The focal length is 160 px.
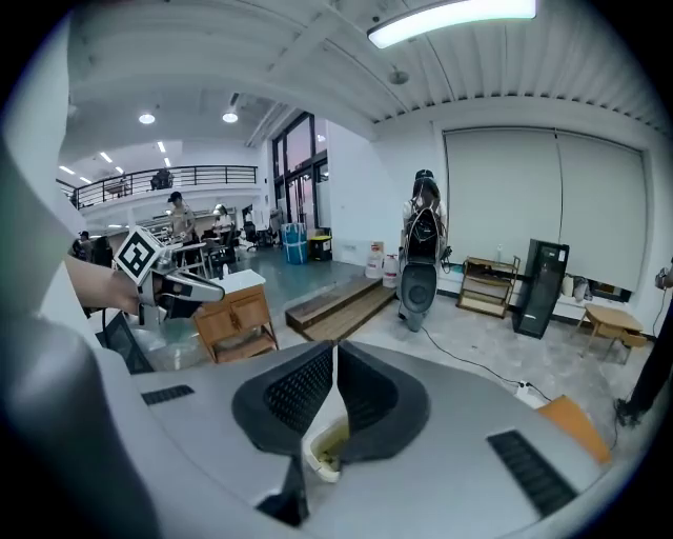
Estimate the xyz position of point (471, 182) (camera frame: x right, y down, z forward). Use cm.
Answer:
(194.7, -123.1, 175.3)

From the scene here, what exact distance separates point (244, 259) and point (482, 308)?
557.7 cm

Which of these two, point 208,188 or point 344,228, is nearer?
point 344,228

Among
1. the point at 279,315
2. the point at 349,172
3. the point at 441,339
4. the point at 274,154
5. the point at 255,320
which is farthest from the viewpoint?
the point at 274,154

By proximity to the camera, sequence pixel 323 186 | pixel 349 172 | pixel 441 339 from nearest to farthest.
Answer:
pixel 441 339 < pixel 349 172 < pixel 323 186

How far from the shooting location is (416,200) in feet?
4.12

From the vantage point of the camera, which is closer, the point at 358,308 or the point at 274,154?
the point at 358,308

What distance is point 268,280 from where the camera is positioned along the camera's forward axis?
2.62 meters

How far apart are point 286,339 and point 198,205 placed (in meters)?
7.72

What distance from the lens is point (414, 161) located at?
2149mm

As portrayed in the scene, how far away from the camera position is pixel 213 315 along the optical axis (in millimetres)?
948

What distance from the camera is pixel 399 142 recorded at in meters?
2.21

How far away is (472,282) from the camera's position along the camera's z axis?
1.88 metres

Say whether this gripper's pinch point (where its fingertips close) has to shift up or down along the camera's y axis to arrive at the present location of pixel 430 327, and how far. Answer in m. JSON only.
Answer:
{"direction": "down", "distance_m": 0.641}

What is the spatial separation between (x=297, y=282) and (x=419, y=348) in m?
1.88

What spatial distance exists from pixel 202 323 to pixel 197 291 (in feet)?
3.46

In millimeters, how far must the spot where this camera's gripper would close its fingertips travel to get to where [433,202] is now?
1490

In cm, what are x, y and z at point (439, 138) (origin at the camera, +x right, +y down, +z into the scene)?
(154.2, -196.3, 179.0)

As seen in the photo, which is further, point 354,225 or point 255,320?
point 354,225

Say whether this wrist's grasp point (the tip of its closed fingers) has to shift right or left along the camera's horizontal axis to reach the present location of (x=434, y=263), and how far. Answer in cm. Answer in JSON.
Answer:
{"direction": "right", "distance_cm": 84.9}

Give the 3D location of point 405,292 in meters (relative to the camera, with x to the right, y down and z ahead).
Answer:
(0.606, 0.223, 1.356)

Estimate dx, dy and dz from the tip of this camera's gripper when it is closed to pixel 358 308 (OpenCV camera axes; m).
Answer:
(0.265, 0.477, 1.872)

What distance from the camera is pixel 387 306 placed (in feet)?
7.07

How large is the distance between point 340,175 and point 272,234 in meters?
4.21

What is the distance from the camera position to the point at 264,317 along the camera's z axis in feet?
4.07

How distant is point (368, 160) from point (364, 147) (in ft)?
0.99

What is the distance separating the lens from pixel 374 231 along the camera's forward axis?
2957 mm
